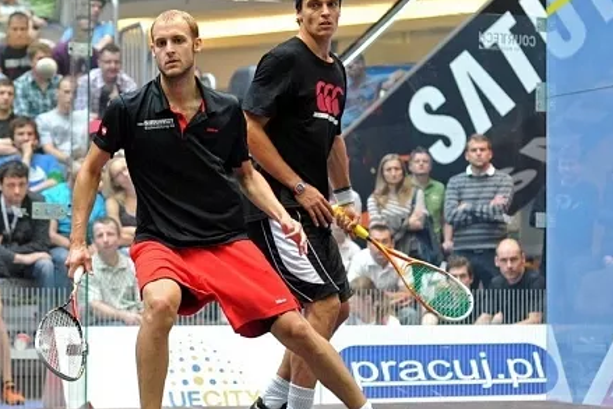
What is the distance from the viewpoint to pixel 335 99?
9752 millimetres

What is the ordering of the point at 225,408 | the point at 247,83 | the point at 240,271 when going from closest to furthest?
the point at 240,271 → the point at 225,408 → the point at 247,83

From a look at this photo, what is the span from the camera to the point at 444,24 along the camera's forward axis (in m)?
17.4

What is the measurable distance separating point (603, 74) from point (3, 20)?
12.0 feet

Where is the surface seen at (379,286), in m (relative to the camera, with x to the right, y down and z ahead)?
(0.42, 0.48, 14.88)

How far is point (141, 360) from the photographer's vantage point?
8.42 metres

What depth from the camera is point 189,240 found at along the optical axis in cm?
867

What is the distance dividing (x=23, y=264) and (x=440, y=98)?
3.92 metres

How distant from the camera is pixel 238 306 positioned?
8.66m

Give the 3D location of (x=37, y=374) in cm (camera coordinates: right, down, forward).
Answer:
(-140, 88, 1325)

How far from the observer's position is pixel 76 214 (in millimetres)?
8563

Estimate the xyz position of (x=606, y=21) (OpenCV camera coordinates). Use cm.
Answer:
(158, -97, 1356)

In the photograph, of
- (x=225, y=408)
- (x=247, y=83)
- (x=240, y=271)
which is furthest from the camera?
(x=247, y=83)

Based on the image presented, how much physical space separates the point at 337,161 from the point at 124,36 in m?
4.94

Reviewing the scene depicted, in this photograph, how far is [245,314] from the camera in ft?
28.4

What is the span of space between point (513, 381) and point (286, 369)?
4483 millimetres

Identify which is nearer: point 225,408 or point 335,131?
point 335,131

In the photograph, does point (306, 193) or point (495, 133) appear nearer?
point (306, 193)

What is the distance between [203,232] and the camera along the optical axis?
8.71 metres

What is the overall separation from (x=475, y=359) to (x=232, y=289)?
6160 mm

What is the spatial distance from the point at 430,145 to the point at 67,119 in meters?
2.83

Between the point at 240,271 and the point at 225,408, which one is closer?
the point at 240,271

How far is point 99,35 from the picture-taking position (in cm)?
1467
